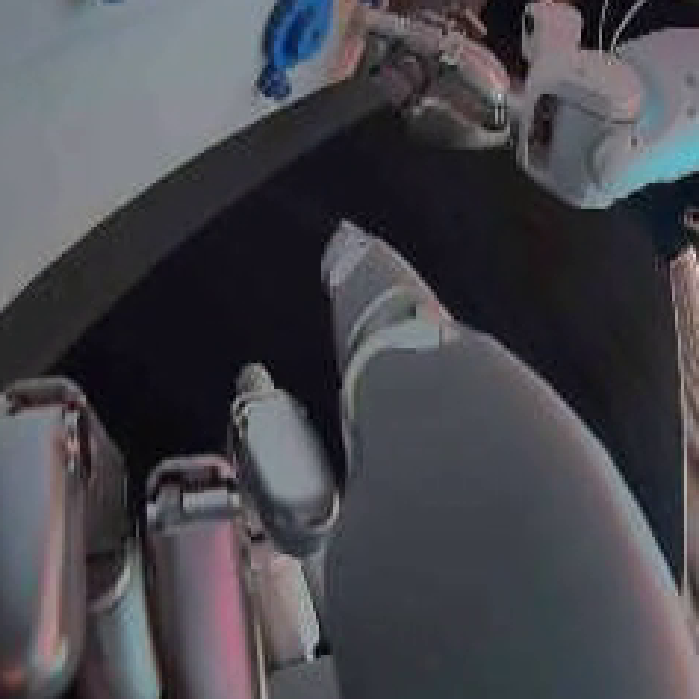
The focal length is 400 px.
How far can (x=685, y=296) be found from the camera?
193.6 cm

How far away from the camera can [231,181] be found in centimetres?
37.3

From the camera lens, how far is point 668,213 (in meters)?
2.18

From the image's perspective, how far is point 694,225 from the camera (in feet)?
6.84

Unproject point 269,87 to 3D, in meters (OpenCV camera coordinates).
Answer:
(-0.060, -0.156, 0.275)

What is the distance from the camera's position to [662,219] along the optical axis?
2.21 m

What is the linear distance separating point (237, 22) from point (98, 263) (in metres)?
0.16

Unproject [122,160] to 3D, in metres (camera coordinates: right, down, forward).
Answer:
(-0.132, -0.091, 0.207)

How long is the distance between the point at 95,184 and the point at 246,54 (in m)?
0.12

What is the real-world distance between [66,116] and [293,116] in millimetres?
268

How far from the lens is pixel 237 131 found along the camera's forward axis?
1.036ft

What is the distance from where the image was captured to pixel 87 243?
0.23 metres

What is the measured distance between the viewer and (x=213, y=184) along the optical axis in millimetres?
347

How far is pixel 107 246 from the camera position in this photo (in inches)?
10.18

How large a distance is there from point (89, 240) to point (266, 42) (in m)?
0.16

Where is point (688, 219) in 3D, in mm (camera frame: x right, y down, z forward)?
(2294, -808, 2098)

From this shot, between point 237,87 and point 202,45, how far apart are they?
0.06m
